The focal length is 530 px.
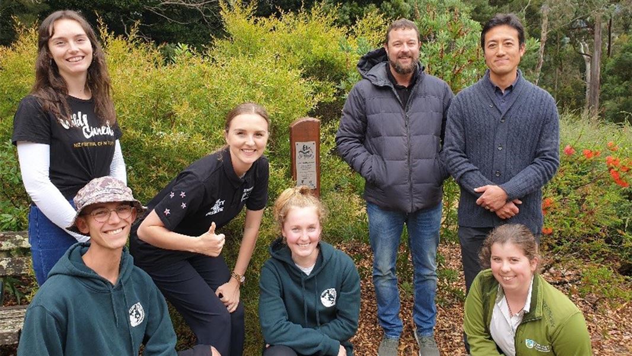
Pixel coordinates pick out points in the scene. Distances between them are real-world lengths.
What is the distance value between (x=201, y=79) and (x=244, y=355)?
6.47ft

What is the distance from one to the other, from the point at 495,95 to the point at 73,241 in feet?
7.79

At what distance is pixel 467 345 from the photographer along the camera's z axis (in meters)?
3.20

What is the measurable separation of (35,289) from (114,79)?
1.55 m

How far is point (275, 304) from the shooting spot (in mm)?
2818

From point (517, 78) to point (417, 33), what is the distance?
731 mm

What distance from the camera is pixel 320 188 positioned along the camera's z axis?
4.12 meters

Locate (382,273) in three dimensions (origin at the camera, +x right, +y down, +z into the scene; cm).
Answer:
(44, 64, 353)

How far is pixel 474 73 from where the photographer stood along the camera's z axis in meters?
4.22

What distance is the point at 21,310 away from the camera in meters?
3.27

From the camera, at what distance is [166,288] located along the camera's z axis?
2.79 meters

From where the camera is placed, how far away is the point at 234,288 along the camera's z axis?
117 inches

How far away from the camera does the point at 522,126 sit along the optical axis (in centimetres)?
290

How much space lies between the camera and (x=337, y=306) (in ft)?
9.53

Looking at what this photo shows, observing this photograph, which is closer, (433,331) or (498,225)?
(498,225)

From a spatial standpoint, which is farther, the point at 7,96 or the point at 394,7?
the point at 394,7

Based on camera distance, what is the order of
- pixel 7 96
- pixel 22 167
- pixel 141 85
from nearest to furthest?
pixel 22 167 → pixel 141 85 → pixel 7 96

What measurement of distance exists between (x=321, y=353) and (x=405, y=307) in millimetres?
1963

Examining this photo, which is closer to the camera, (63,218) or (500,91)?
(63,218)

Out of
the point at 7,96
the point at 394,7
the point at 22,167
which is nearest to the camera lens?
the point at 22,167

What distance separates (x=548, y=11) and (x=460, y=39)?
2417cm

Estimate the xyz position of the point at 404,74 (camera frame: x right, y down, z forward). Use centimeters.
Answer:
(57, -67, 340)

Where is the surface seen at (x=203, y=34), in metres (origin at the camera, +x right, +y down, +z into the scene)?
(-2.86, -3.66, 13.43)
